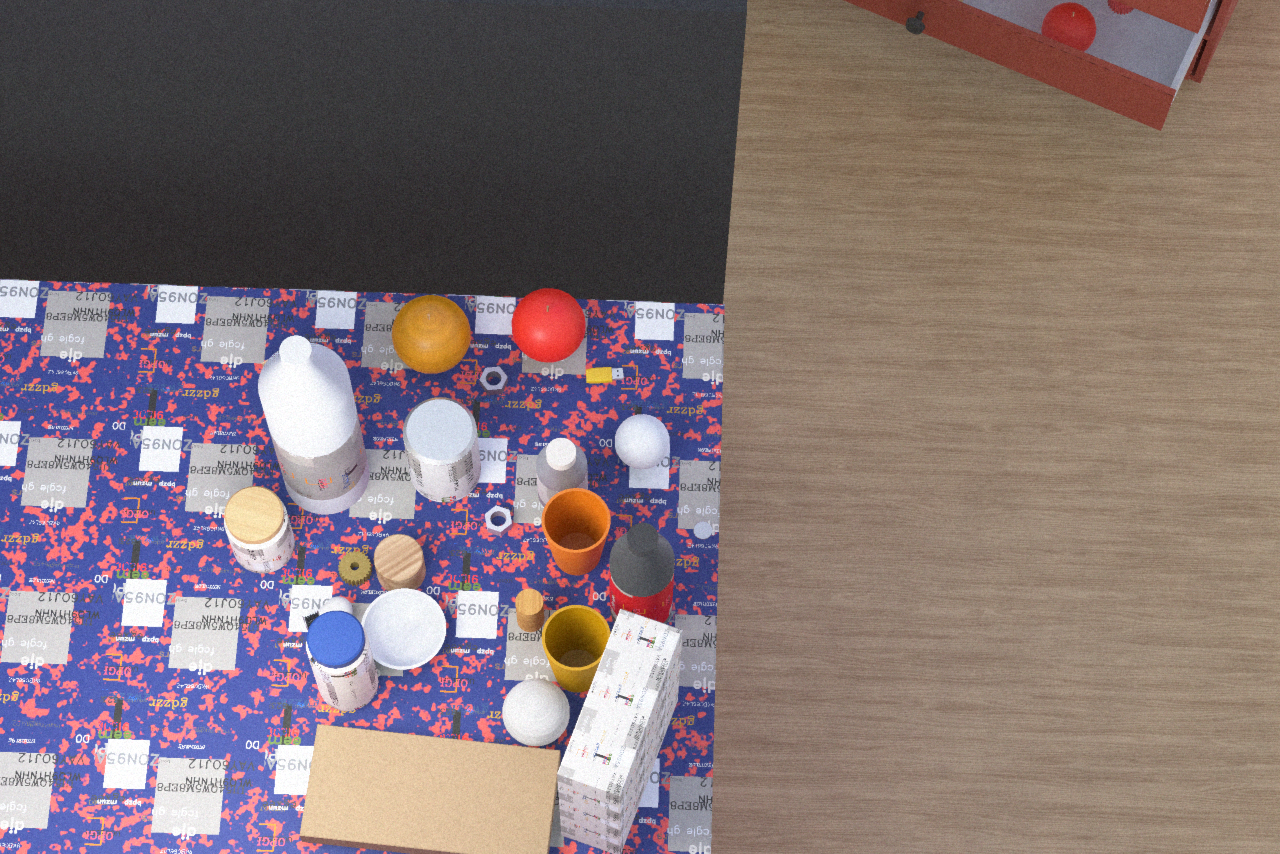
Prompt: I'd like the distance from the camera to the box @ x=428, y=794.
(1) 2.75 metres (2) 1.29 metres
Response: (1) 2.75 metres

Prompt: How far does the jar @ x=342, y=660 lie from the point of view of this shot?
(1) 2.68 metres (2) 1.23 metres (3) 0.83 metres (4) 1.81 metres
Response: (1) 2.68 metres

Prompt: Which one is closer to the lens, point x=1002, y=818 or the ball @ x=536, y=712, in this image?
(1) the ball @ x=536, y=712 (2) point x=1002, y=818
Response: (1) the ball @ x=536, y=712

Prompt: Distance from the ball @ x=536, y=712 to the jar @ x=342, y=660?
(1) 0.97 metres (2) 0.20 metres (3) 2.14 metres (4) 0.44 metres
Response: (2) 0.20 metres

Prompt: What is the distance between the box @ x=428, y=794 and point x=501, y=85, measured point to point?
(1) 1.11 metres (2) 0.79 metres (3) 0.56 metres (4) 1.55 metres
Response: (2) 0.79 metres

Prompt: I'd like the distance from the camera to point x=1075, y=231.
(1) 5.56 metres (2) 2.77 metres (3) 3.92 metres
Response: (3) 3.92 metres

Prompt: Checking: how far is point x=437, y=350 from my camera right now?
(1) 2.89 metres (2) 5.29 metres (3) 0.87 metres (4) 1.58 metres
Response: (1) 2.89 metres

